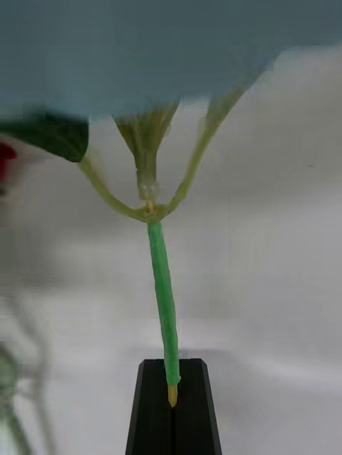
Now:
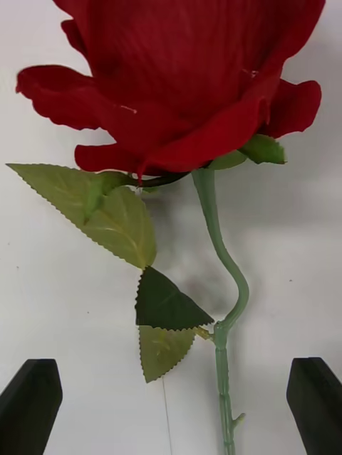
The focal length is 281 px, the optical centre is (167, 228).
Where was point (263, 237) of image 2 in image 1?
[37, 300]
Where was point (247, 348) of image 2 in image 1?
[53, 410]
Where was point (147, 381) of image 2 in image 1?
out of view
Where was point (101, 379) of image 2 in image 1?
out of view
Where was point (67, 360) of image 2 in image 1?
out of view
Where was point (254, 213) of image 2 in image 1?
[23, 277]
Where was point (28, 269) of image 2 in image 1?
out of view
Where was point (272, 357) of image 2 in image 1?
[76, 417]
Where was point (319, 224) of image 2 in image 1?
[80, 286]
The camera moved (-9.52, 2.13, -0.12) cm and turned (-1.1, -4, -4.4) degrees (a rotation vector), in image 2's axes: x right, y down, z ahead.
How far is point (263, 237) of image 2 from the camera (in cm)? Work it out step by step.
Same point in image 1: (37, 300)
Lens distortion: small
Corrected for the turn = (37, 300) rotated by (1.1, 4, 4.4) degrees = (56, 283)
Shift in x = 56 - 263 = -207 px
Pixels from centre = 56 - 167 = -111 px
Depth = (focal length · move right - pixels from centre · move ahead) / shift = (281 · (-9.52) - (-111) · (-0.12)) / (-207) = (-2675.12 - 13.32) / (-207) = -2688.44 / (-207) = 13.0 cm
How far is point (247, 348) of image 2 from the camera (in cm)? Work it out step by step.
Same point in image 1: (53, 410)
Lens distortion: small
Corrected for the turn = (53, 410) rotated by (1.1, 4, 4.4) degrees = (64, 390)
Shift in x = 64 - 247 = -183 px
Pixels from centre = 64 - 167 = -103 px
Depth = (focal length · move right - pixels from centre · move ahead) / shift = (281 · (-9.52) - (-103) · (-0.12)) / (-183) = (-2675.12 - 12.36) / (-183) = -2687.48 / (-183) = 14.7 cm
